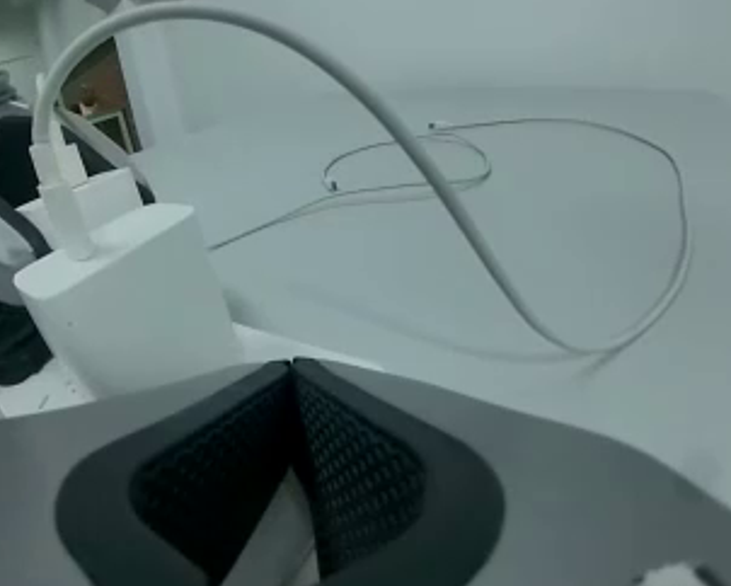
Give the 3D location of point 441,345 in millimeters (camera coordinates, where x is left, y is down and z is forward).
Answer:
(-36, 25, 181)

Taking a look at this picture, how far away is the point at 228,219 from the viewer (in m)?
0.323

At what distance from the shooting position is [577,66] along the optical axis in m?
0.700

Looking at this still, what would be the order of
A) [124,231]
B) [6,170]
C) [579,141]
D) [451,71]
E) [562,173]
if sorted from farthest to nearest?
[451,71] > [579,141] > [562,173] > [6,170] > [124,231]

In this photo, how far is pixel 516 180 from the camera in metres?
0.318

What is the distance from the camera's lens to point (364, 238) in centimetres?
26.8

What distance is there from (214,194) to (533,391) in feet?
1.192

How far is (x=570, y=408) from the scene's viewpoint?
143 mm

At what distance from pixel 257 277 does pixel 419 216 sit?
0.436 feet

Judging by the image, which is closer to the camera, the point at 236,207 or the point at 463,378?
the point at 463,378

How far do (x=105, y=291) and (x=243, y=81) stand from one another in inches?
69.46

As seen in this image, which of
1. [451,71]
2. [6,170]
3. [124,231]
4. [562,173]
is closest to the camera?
[124,231]

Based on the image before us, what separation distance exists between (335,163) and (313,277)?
0.234m

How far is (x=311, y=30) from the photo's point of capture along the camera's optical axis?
106.5 cm

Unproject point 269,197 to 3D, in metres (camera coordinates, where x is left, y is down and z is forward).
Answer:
(0.098, -0.096, 0.357)

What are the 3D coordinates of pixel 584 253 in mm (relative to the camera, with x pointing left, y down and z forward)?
(-138, -19, 220)

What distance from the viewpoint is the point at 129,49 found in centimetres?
166.5

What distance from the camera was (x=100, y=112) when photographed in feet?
9.094

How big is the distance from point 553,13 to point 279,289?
906 millimetres

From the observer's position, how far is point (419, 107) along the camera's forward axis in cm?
62.4

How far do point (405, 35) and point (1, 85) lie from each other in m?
1.057

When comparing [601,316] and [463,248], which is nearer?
[601,316]

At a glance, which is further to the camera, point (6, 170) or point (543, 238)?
point (543, 238)
